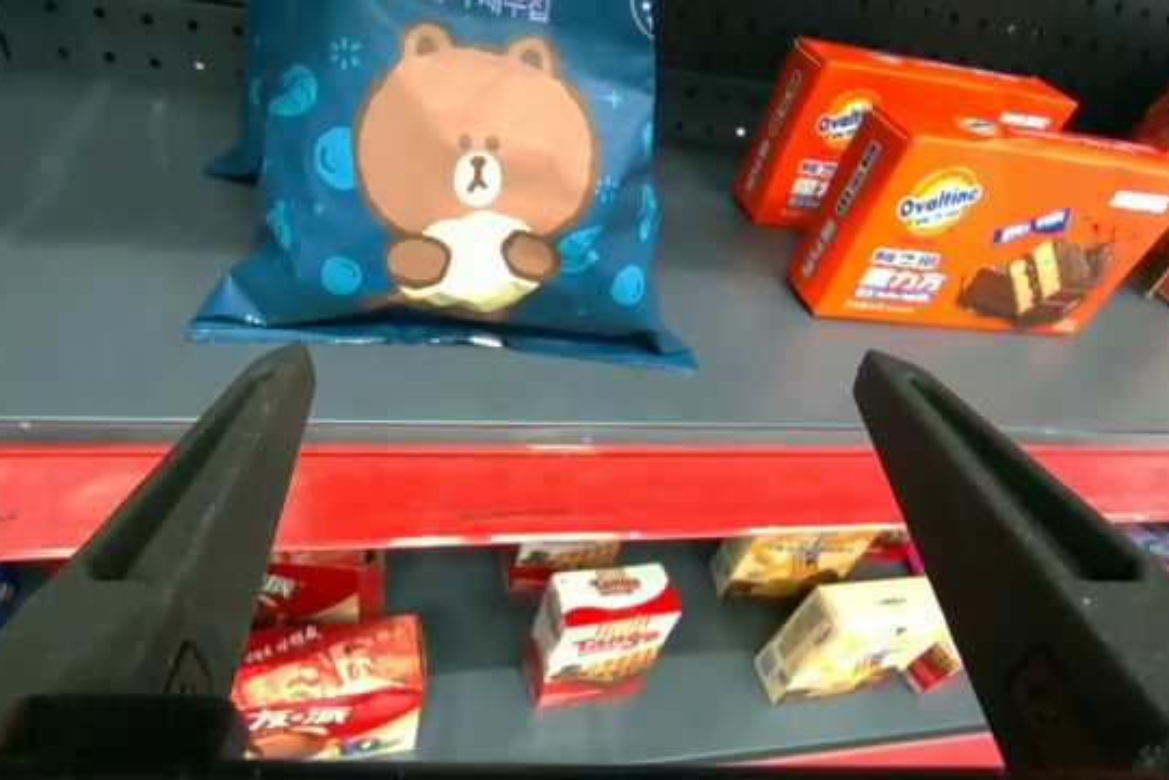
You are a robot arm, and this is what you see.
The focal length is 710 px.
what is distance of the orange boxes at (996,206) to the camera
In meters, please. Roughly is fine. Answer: Depth: 0.35 meters.
